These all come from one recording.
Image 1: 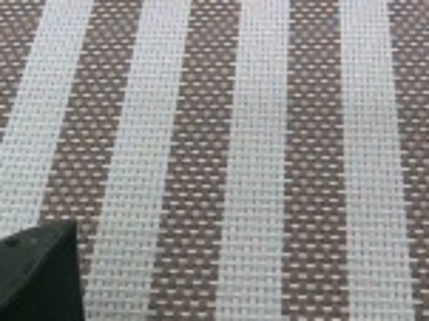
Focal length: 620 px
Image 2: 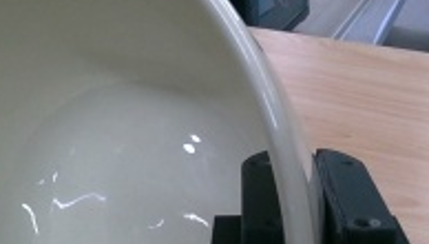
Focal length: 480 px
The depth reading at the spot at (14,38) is 0.149 m.
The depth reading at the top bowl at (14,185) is 0.164 m.
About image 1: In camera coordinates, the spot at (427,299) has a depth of 0.103 m.
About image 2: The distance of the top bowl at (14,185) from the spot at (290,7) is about 1.881 m.
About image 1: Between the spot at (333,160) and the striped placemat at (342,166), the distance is 0.002 m.
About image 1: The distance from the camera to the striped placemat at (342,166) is 0.120 m.
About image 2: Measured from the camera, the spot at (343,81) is 0.476 m away.
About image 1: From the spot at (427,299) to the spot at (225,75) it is 0.063 m.
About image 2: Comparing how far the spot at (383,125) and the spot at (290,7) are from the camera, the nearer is the spot at (383,125).
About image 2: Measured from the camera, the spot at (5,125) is 0.169 m away.
